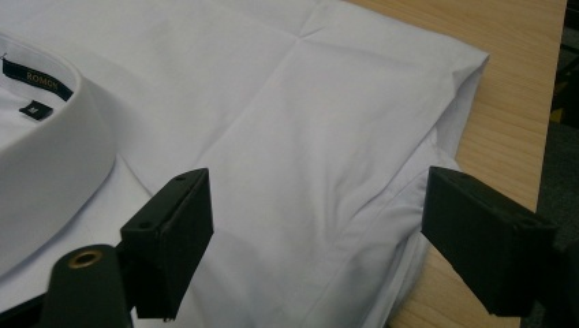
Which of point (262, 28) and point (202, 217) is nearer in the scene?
point (202, 217)

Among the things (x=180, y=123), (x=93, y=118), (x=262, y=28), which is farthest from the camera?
(x=262, y=28)

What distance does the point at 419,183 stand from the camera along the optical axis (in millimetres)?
152

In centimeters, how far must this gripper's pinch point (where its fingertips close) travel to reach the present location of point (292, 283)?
4.8

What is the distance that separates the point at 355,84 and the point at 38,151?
0.169 metres

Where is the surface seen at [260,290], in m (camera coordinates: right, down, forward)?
(-0.012, 0.055, 0.129)

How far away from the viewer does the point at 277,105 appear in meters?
0.191

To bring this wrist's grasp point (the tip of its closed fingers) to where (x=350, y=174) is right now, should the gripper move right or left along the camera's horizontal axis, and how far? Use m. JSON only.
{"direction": "right", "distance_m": 0.025}

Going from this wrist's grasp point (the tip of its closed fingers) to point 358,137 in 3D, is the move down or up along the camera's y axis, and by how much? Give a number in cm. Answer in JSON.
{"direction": "up", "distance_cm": 2.5}

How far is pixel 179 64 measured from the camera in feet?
0.671

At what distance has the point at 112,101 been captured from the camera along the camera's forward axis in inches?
7.43

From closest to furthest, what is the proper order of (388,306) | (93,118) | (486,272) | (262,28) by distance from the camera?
(486,272) → (388,306) → (93,118) → (262,28)

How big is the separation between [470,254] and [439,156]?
86mm

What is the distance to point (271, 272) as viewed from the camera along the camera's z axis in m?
0.133

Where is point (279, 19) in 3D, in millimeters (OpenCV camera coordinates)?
(-7, -115, 235)

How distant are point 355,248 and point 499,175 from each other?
94 mm

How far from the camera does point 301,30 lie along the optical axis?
22.8 cm

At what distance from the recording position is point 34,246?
13.1cm

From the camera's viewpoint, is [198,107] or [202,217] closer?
[202,217]

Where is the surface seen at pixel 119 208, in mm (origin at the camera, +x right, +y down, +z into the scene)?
(-85, 22, 149)

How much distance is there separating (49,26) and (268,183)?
222 mm

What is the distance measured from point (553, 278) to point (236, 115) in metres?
0.160

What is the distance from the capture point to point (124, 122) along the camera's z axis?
18.0 cm

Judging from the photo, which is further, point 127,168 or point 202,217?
point 127,168

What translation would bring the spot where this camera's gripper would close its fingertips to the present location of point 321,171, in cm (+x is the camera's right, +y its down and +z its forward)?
(0.9, -0.5, 5.1)

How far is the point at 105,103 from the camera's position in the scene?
0.616 ft
